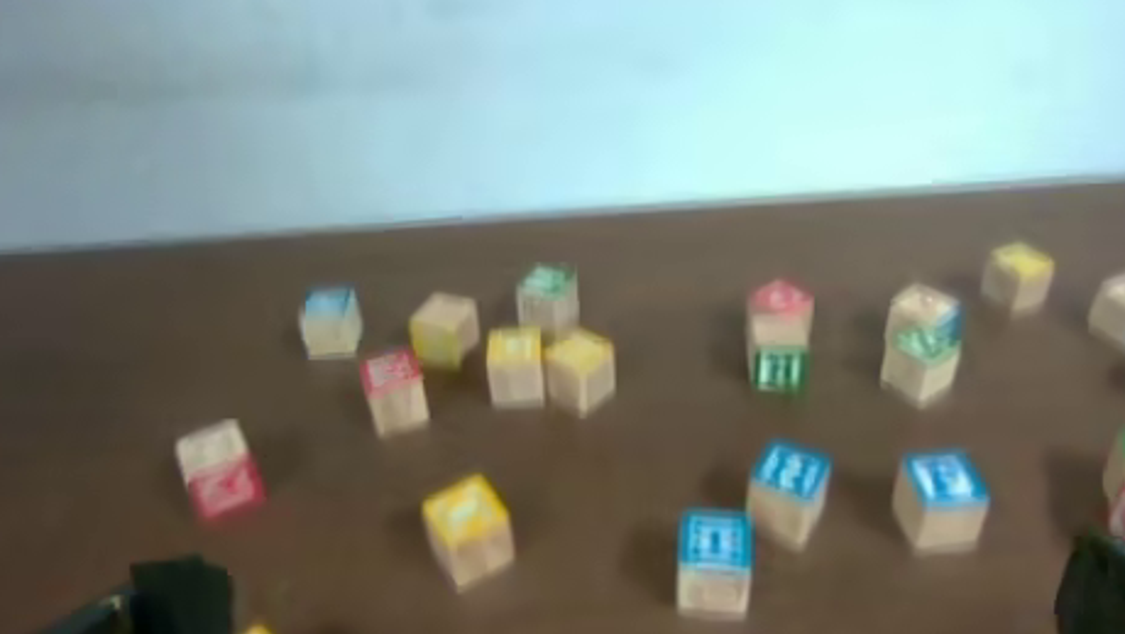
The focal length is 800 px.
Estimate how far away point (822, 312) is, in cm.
53.5
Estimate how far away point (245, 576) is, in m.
0.366
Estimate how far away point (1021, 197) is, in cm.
66.8
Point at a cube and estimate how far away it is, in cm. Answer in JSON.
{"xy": [712, 529], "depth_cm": 34.4}
